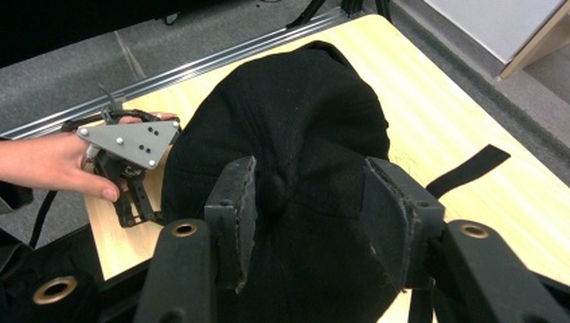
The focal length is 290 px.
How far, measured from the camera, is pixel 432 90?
1.625 feet

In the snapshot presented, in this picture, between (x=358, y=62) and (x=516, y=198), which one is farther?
(x=358, y=62)

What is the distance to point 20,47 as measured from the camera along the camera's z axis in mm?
1076

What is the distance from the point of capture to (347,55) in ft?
1.748

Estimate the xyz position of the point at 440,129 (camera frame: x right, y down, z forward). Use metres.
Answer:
(0.244, -0.049, 0.455)

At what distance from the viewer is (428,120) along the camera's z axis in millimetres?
464

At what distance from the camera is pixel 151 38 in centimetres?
143.2

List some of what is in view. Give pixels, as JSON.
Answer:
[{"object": "black strap", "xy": [467, 167]}]

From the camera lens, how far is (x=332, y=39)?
554 mm

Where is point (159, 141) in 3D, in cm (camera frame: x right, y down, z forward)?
(-12.9, -2.0, 30.0)

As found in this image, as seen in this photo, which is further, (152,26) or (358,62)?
(152,26)

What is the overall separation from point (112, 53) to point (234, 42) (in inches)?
22.87

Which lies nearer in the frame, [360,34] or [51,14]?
[360,34]

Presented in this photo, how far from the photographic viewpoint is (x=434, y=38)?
1.447 meters

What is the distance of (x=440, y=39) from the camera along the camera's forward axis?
143.1 centimetres

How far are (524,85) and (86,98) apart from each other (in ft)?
6.339

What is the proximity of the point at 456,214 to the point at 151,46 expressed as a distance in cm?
148.0

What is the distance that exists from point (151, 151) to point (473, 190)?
0.418m
